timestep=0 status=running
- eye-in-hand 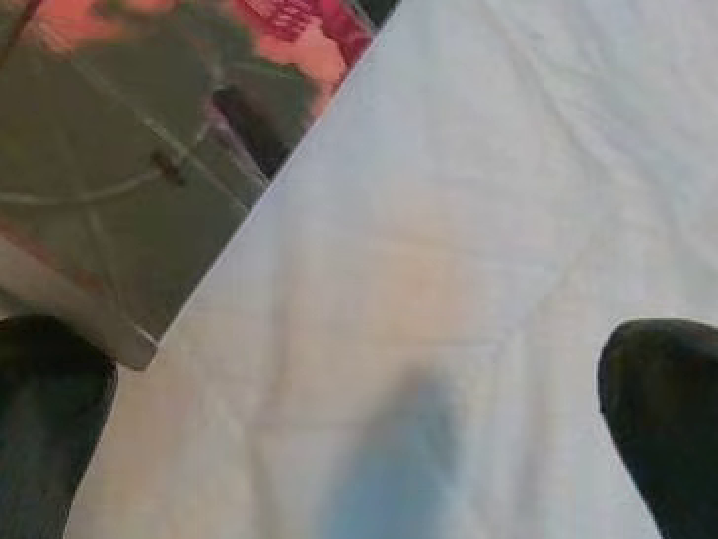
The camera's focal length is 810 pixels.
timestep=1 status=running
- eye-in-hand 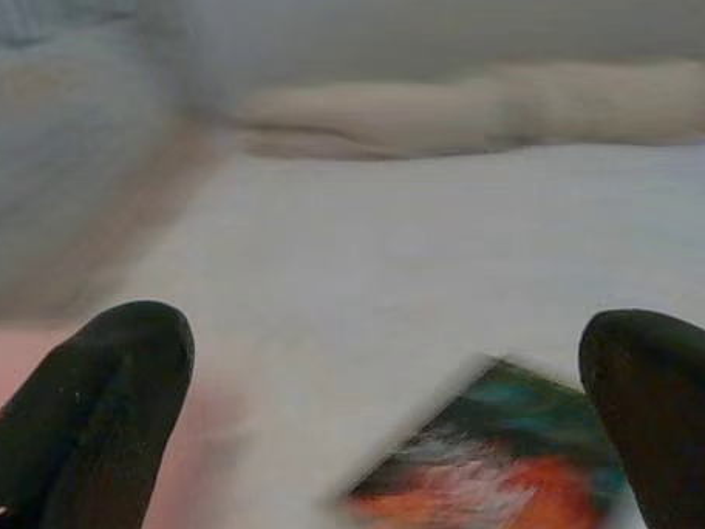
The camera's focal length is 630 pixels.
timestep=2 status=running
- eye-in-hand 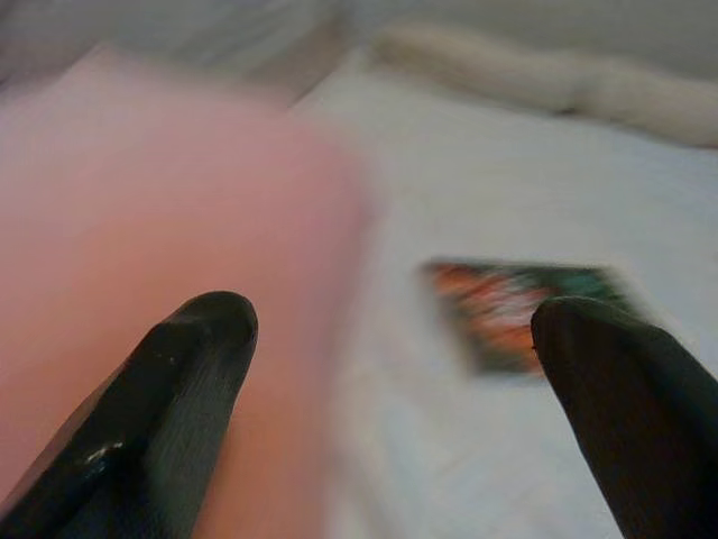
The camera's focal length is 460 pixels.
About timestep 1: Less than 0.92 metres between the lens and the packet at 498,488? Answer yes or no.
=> yes
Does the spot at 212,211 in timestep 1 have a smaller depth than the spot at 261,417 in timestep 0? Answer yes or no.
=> no
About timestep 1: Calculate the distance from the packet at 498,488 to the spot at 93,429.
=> 0.372 metres
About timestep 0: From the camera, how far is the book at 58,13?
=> 0.090 metres
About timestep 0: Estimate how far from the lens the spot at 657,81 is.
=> 0.223 metres
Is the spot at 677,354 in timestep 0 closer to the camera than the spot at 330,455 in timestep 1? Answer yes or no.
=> yes
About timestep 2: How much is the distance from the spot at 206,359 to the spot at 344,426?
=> 0.225 metres
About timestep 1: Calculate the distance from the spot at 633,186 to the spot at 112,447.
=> 0.945 metres
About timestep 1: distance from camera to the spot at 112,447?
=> 0.070 metres
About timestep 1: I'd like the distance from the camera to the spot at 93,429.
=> 0.066 metres
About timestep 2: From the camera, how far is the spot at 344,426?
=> 0.285 metres
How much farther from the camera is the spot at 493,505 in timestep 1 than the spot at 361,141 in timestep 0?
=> 0.235 metres
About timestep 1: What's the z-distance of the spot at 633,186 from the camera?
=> 0.906 metres
